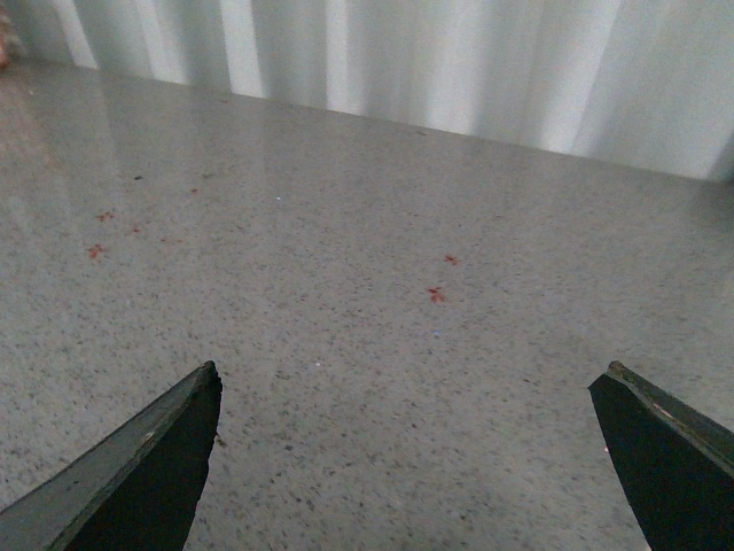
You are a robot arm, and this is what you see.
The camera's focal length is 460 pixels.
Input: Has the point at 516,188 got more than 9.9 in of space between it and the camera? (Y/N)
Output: Y
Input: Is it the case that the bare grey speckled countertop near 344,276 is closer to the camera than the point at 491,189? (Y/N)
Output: Y
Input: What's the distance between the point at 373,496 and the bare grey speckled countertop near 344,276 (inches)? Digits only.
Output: 6.7
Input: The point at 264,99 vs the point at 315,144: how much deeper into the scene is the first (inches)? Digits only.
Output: 5.1
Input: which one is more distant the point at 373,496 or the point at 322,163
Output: point at 322,163
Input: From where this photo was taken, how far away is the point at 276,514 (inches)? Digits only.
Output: 7.5
